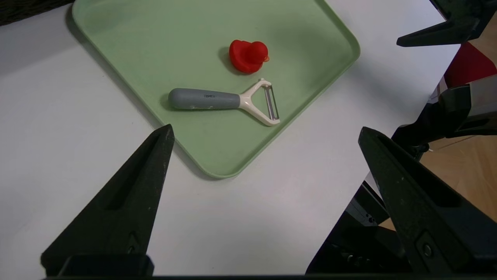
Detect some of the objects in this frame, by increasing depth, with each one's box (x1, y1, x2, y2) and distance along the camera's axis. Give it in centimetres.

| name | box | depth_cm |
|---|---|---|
| gray vegetable peeler | [168, 79, 280, 126] | 27.6 |
| green tray | [73, 0, 360, 178] | 30.8 |
| red rubber duck | [229, 40, 269, 74] | 32.7 |

